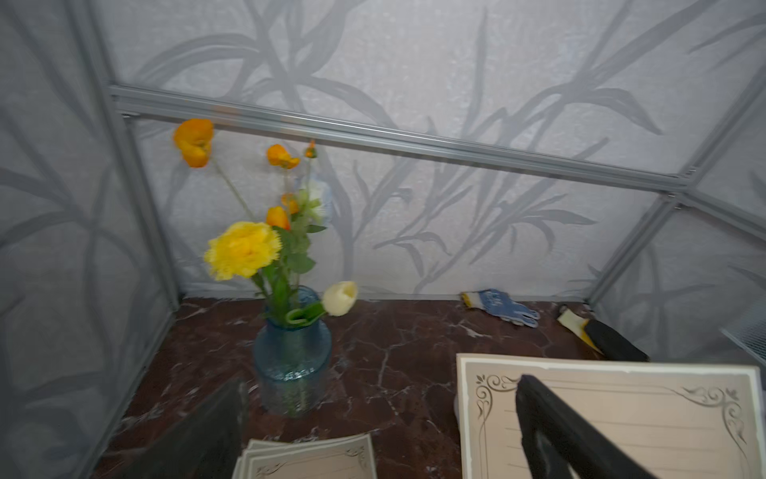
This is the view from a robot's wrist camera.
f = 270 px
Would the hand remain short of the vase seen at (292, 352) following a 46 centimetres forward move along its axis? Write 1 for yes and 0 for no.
0
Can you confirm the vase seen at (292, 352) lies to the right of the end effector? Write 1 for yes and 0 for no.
0
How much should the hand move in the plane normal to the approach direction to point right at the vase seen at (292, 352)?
left by 13.1 centimetres; down by 23.0 centimetres
